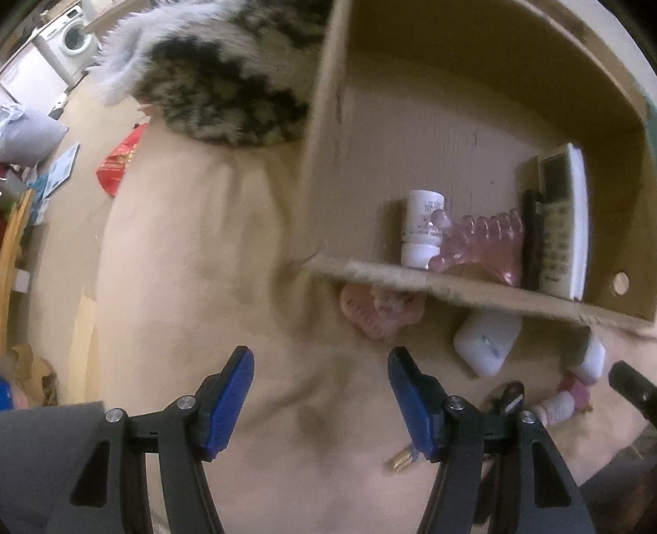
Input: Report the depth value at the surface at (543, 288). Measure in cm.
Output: 16.1 cm
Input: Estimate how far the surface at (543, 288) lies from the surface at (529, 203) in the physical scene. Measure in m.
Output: 0.069 m
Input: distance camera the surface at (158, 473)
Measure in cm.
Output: 11.3 cm
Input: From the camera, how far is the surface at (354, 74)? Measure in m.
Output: 0.161 m
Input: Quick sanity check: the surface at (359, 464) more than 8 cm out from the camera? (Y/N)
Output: Y
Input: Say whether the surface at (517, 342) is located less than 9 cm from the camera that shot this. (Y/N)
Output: N
